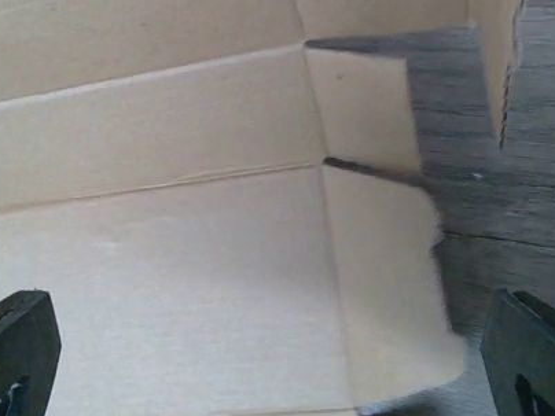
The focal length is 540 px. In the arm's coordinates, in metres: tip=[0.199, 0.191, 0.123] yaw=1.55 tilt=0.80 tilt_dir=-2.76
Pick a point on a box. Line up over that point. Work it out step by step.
Box: pixel (235, 217)
Going straight down, the gripper lands at: (387, 305)
Error right in the image ≈ -0.061 m
Error up in the image ≈ 0.035 m
Image right, in the arm's axes = (cos(yaw), sin(yaw)) = (cos(1.55), sin(1.55)) = (0.021, 1.000)
Image up, in the arm's axes = (-sin(yaw), cos(yaw)) = (-1.000, 0.021)
Move = error right × image right + error up × image up = -0.061 × (0.021, 1.000) + 0.035 × (-1.000, 0.021) = (-0.036, -0.060) m
Target = tip + move = (0.199, 0.191) + (-0.036, -0.060) = (0.163, 0.131) m
Distance to move = √((-0.036)² + (-0.060)²) = 0.070 m
Already lined up (within 0.02 m)? 0.070 ≥ 0.02, so no
